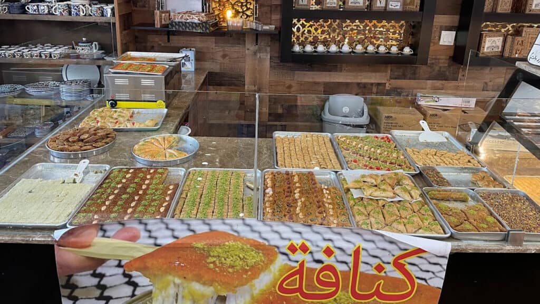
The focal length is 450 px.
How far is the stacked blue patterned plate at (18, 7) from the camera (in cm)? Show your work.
Edge pixels: (7, 8), (25, 8)
Physical size ~ 17.1 cm
Size in the image = 25 - 7 = 18 px
Distance from the camera = focal length * physical size / size in the image = 450 * 17.1 / 18 = 427.5 cm
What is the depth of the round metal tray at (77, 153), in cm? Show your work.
Edge pixels: (46, 148), (114, 144)
Physical size ~ 37.4 cm
Size in the image = sqrt((114 - 46)**2 + (148 - 144)**2) = 68 px
Distance from the camera = focal length * physical size / size in the image = 450 * 37.4 / 68 = 247.5 cm
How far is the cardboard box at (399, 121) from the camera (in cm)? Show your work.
Edge pixels: (375, 117), (423, 119)
Physical size ~ 30.9 cm
Size in the image = sqrt((423 - 375)**2 + (119 - 117)**2) = 48 px
Distance from the camera = focal length * physical size / size in the image = 450 * 30.9 / 48 = 289.7 cm
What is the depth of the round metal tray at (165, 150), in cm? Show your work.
Edge pixels: (131, 150), (198, 150)
Physical size ~ 37.8 cm
Size in the image = 198 - 131 = 67 px
Distance from the camera = focal length * physical size / size in the image = 450 * 37.8 / 67 = 253.9 cm
